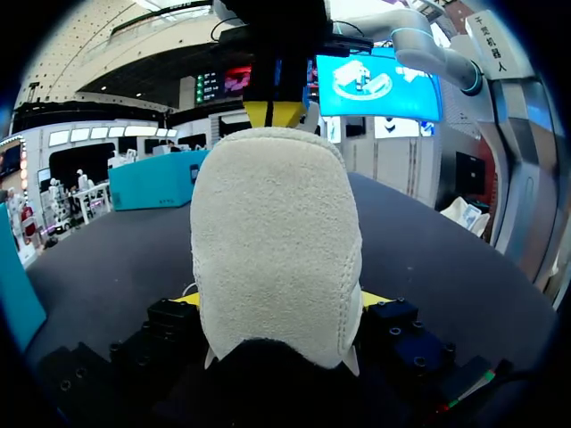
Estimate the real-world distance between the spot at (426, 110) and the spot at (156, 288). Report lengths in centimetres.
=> 165.0
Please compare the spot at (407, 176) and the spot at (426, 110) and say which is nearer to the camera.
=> spot at (426, 110)
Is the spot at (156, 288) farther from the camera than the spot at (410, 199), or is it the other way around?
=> spot at (410, 199)
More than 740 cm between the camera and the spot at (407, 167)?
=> No
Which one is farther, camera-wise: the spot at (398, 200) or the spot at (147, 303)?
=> spot at (398, 200)
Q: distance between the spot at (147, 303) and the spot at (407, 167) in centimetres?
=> 426.1
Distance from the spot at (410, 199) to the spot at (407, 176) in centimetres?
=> 367.7
